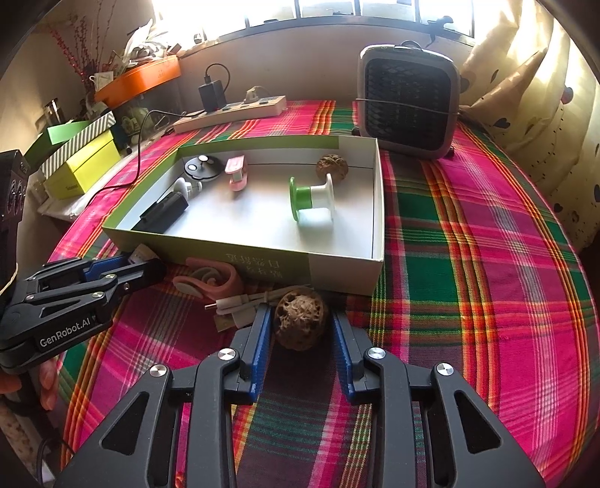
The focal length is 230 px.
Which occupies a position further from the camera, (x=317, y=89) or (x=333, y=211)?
(x=317, y=89)

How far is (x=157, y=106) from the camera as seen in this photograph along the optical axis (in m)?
0.46

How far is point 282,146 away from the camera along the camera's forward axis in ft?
0.71

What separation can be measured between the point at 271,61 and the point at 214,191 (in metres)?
0.45

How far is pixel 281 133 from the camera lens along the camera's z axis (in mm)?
302

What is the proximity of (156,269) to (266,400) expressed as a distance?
11.4 centimetres

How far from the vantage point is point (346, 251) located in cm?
15.3

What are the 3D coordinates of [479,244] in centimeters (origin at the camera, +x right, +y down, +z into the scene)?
(14.5, -0.6, 14.3)

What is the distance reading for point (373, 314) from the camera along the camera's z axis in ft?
0.41

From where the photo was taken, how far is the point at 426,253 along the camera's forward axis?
146 millimetres

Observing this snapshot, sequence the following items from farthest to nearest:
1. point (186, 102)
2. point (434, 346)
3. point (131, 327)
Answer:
point (186, 102), point (131, 327), point (434, 346)

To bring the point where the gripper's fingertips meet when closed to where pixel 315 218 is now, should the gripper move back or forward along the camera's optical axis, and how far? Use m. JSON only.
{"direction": "forward", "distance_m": 0.047}

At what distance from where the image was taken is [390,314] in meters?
0.12

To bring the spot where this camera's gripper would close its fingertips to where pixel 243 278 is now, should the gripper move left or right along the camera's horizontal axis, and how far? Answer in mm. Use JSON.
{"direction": "left", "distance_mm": 36}

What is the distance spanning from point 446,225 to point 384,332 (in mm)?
107

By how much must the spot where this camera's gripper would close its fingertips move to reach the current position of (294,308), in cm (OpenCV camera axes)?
(-0.3, -1.1, -2.6)

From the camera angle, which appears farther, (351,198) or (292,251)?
(351,198)

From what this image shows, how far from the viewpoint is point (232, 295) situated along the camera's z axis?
0.13 m

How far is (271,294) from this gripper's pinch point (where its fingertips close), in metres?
0.02

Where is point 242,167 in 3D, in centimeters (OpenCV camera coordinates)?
(-5.2, -7.8, 20.0)

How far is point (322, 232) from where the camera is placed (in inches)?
6.55

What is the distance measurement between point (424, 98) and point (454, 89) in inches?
1.45

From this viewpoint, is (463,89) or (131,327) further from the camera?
(463,89)

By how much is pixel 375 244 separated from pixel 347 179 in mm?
87

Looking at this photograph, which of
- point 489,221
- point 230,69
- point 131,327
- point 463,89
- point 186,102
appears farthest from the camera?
point 186,102

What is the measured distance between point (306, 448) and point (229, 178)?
241 mm

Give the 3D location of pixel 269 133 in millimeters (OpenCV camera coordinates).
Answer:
(-43, -176, 310)
